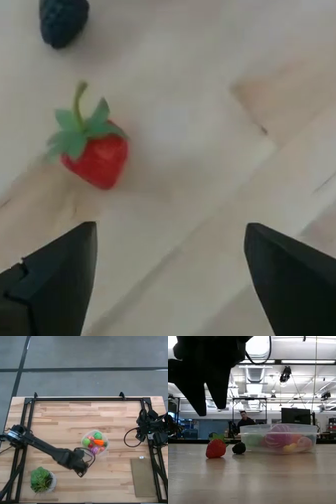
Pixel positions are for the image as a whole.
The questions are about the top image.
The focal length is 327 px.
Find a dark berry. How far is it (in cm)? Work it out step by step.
Location: (64, 18)
Edges: (40, 22), (87, 22)
Size in the image = 87 - 40 = 47 px
True size ≈ 2.0 cm
Depth = focal length · true size / size in the image = 327 · 2.0 / 47 = 13.9 cm
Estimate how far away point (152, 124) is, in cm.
17.2
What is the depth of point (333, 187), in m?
0.20
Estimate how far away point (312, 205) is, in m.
0.20
